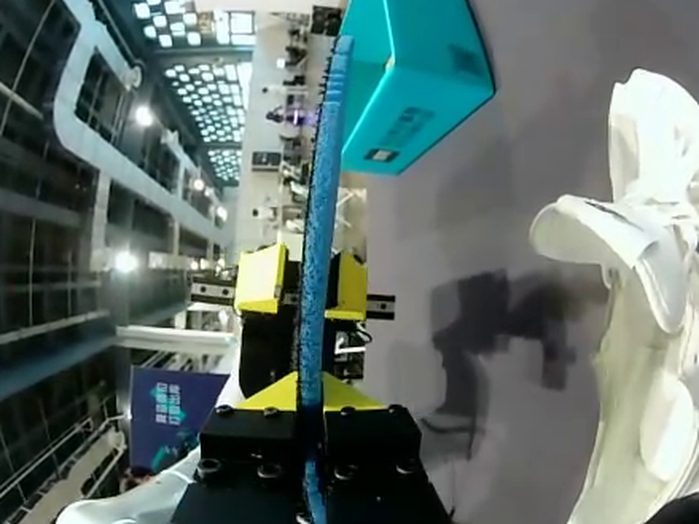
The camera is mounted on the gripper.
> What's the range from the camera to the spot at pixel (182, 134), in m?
Close to 7.06 metres.
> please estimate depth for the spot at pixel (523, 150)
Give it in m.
Around 0.33 metres.
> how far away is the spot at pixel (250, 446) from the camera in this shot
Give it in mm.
Depth: 65 millimetres.
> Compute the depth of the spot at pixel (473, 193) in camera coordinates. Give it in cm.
Close to 43 centimetres.
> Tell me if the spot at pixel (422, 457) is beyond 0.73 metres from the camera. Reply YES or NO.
NO
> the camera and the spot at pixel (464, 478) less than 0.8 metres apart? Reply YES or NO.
YES
